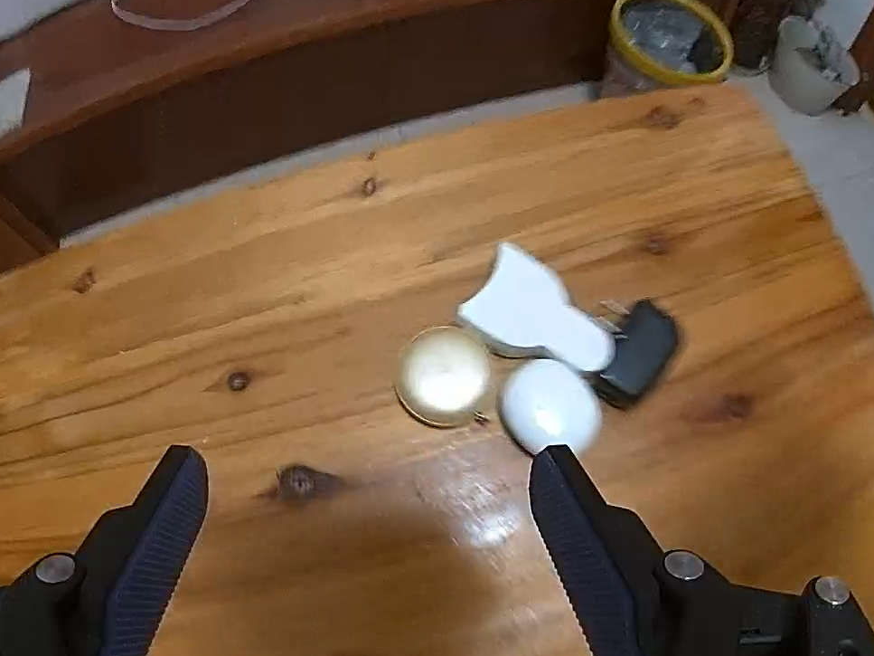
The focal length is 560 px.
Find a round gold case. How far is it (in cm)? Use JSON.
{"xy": [444, 378], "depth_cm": 28.4}
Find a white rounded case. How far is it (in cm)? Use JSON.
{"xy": [549, 405], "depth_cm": 26.7}
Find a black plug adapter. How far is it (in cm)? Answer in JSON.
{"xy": [638, 353], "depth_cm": 27.0}
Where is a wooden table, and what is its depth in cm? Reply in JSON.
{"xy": [200, 339], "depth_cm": 32.4}
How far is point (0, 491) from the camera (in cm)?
29.6
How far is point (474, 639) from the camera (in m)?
0.246
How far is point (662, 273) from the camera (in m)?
0.310
